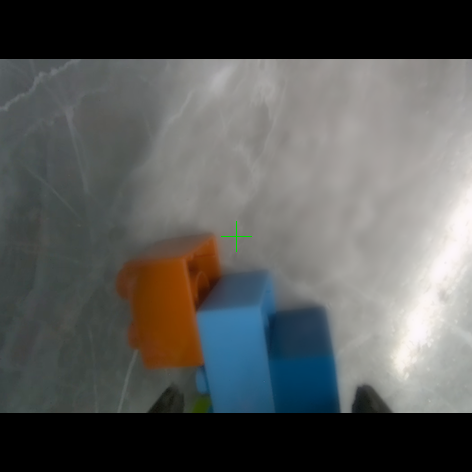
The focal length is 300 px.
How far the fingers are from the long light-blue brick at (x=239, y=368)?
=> approximately 1.9 cm
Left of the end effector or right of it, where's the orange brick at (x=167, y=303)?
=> left
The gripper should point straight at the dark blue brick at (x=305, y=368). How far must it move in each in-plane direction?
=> 0.9 cm right; 1.5 cm up
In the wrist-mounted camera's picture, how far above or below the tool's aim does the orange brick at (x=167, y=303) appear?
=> 3.2 cm up
